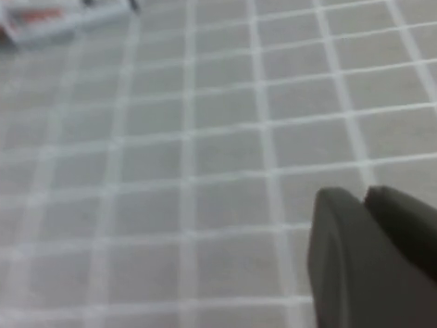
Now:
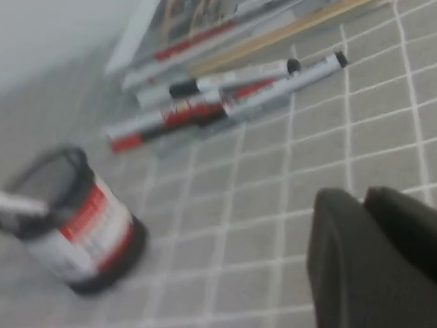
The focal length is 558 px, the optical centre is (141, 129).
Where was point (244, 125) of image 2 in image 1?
[28, 54]
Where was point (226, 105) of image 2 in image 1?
[11, 29]
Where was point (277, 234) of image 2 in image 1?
[39, 170]
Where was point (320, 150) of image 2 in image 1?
[98, 90]
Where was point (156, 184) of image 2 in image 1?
out of view
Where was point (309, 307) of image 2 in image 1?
[56, 245]
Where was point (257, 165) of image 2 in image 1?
[33, 97]
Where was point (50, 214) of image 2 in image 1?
out of view
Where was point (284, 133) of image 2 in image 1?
[66, 69]
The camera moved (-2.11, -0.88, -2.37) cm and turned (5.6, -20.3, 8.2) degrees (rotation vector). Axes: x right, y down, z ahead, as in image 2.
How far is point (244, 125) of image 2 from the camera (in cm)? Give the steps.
Same point in image 1: (28, 54)
Lens distortion: small
Corrected for the turn = (28, 54) rotated by (-5.6, 20.3, -8.2) degrees = (222, 112)
Disparity in x = 222 - 244 = -22 px
Pixels from centre = 222 - 141 = 81 px
Depth = (focal length · move right - pixels from centre · move ahead) / disparity = (558 · (-2.11) - 81 · (-2.37)) / (-22) = (-1177.38 - (-191.97)) / (-22) = -985.41 / (-22) = 44.8 cm
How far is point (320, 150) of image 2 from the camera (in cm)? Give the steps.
Same point in image 1: (98, 90)
Lens distortion: small
Corrected for the turn = (98, 90) rotated by (-5.6, 20.3, -8.2) degrees = (298, 137)
Disparity in x = 298 - 320 = -22 px
Pixels from centre = 298 - 141 = 157 px
Depth = (focal length · move right - pixels from centre · move ahead) / disparity = (558 · (-2.11) - 157 · (-2.37)) / (-22) = (-1177.38 - (-372.09)) / (-22) = -805.29 / (-22) = 36.6 cm
